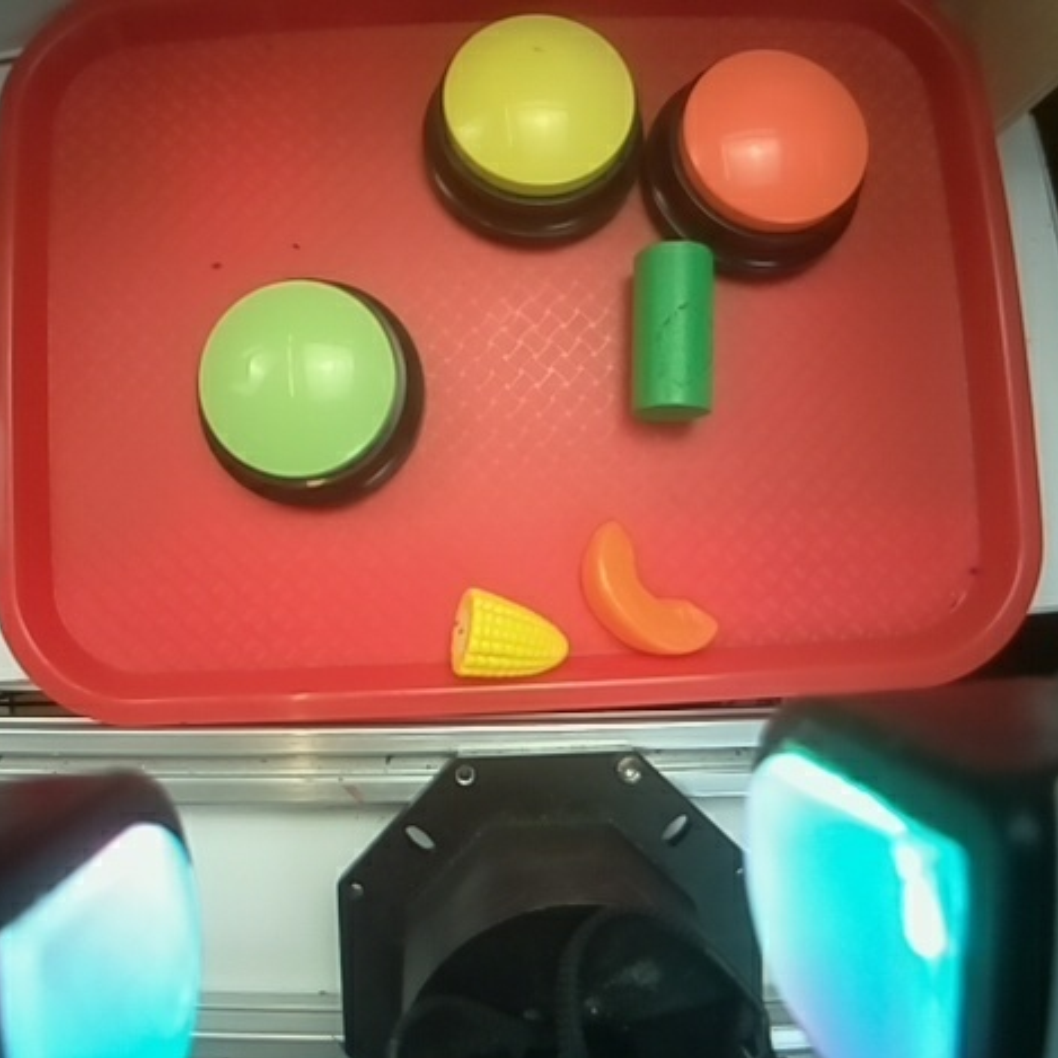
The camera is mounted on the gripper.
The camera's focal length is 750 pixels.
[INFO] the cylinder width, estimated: 3.0 centimeters.
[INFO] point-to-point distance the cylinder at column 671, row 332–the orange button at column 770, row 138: 8.2 centimeters.
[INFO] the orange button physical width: 7.3 centimeters.
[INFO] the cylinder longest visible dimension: 6.7 centimeters.
